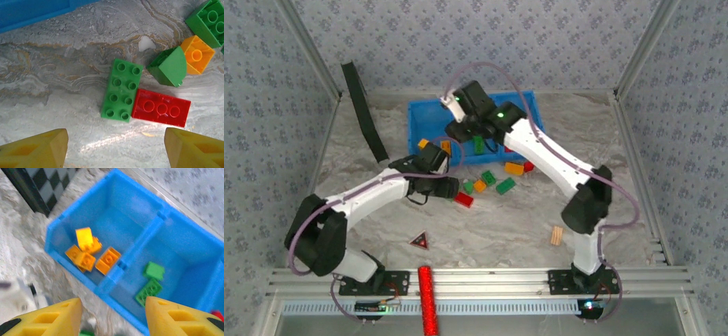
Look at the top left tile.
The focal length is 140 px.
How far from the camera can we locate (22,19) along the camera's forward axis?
115 millimetres

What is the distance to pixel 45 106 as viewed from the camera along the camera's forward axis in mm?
151

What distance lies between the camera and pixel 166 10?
0.165 metres

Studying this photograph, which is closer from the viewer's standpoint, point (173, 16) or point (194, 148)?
point (194, 148)

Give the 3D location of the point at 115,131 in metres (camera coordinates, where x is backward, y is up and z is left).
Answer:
(-0.166, -0.057, -0.003)

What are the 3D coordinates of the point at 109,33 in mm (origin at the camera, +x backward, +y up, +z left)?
(-156, 58, 5)

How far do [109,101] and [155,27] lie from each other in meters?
0.104

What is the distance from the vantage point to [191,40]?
148 millimetres

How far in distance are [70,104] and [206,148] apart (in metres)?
0.129

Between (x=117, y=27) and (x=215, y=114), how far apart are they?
17.6 cm

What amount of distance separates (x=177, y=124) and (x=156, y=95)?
0.044 metres

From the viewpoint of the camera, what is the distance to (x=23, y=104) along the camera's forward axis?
14.7 cm

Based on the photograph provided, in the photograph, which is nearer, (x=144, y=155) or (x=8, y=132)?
(x=8, y=132)

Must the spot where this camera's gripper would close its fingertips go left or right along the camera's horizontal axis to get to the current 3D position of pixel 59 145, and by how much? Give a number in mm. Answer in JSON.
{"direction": "left", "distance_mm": 34}

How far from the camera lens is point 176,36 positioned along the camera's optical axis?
17.0cm

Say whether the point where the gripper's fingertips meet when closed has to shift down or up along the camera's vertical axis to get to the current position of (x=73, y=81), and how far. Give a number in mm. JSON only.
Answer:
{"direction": "up", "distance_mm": 38}

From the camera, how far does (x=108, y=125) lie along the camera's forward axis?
16.4 centimetres

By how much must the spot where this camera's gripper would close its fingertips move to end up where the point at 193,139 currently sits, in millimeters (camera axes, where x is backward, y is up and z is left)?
(22, 6, -40)

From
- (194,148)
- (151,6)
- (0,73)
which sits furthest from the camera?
(151,6)

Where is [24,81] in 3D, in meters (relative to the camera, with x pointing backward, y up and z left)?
(-0.145, 0.003, 0.096)

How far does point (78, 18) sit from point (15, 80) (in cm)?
9.5

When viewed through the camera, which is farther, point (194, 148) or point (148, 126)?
point (148, 126)

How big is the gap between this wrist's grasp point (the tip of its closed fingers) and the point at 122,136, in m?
0.081

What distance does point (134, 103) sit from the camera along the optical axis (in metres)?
0.146

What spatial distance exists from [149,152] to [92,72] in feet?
0.412

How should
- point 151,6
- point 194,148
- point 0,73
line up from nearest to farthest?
point 194,148
point 0,73
point 151,6

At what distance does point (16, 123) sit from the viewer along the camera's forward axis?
14.7 cm
